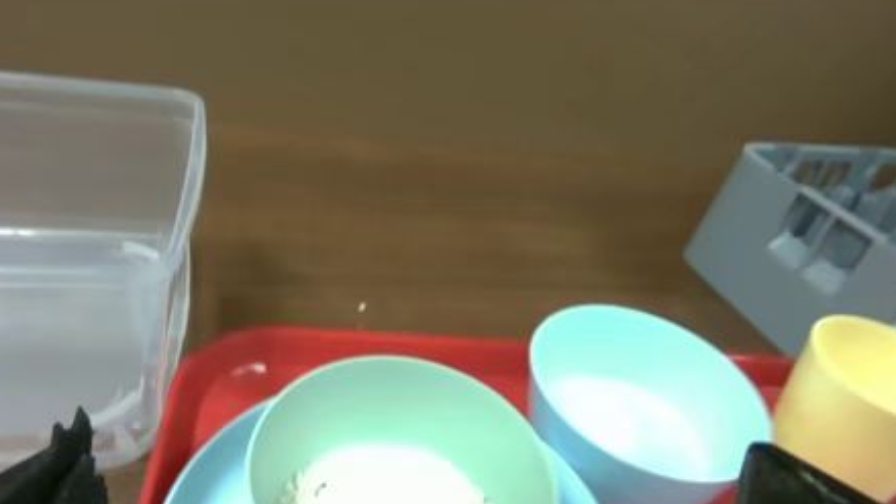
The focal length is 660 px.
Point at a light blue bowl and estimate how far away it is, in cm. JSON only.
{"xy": [652, 417], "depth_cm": 36.9}
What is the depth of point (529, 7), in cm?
58.6
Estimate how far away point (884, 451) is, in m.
0.291
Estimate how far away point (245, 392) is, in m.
0.334
